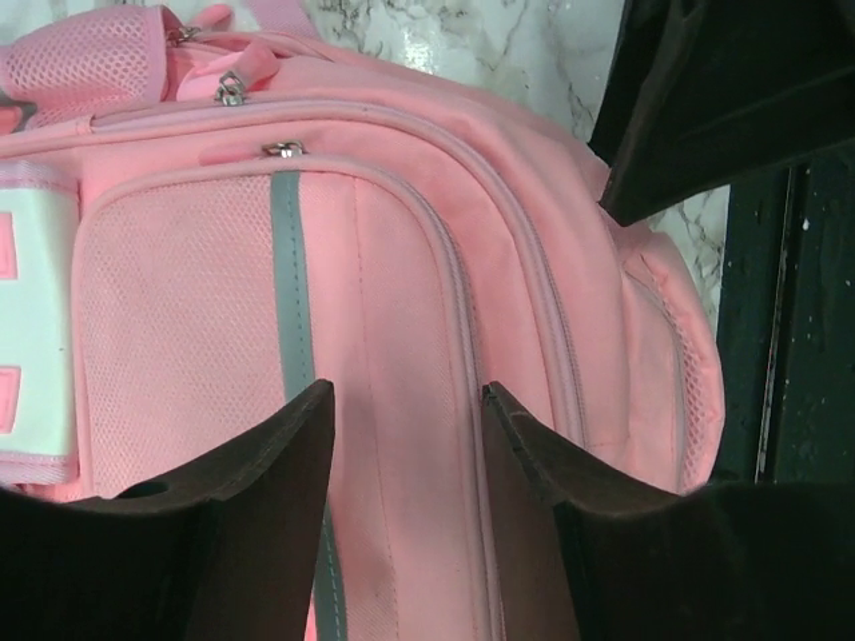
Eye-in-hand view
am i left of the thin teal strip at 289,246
no
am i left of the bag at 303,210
no
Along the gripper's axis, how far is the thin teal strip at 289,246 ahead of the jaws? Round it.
Something like 5cm.
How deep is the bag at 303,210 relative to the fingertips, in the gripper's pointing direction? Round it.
Roughly 5cm ahead of the tips.
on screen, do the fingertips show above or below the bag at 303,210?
The fingertips appear below the bag at 303,210 in the image.
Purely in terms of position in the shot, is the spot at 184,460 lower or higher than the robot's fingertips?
The spot at 184,460 is lower in the shot.
